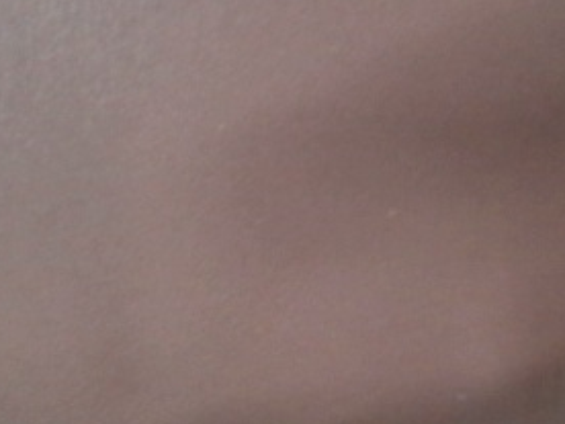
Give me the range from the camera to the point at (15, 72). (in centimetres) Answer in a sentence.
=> The point at (15, 72) appears at a camera distance of 15.6 cm.
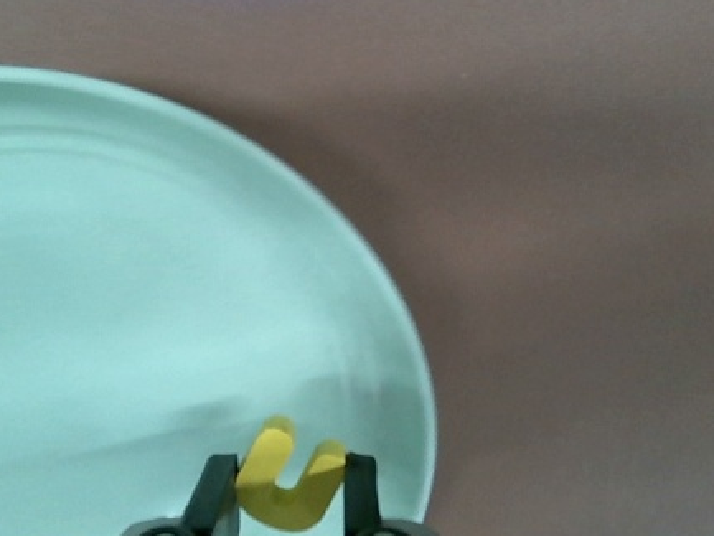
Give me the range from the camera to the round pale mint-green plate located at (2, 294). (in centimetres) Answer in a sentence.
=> The round pale mint-green plate located at (2, 294) appears at a camera distance of 16.1 cm.
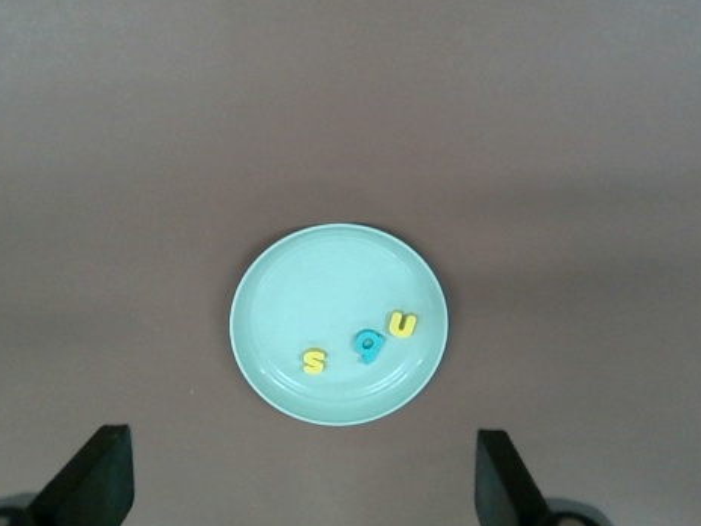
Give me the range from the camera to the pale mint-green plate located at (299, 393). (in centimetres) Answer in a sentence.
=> The pale mint-green plate located at (299, 393) appears at a camera distance of 56.9 cm.
